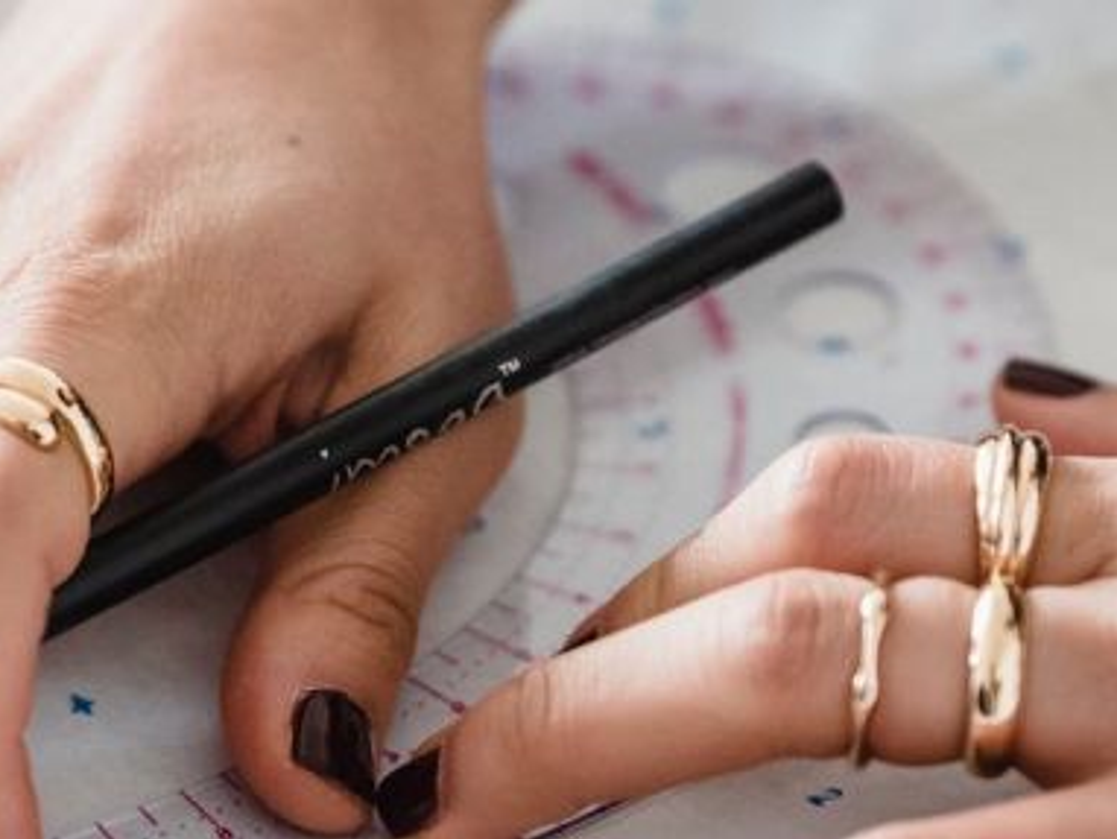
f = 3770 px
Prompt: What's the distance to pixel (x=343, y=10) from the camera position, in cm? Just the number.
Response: 47.4

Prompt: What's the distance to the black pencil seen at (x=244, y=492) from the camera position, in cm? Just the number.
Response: 42.0

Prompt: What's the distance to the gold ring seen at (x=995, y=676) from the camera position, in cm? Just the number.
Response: 39.3

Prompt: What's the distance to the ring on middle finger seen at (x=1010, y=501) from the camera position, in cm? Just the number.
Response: 40.9

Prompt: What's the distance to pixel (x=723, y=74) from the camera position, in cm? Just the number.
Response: 54.1

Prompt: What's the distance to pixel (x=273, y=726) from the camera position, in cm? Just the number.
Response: 41.6

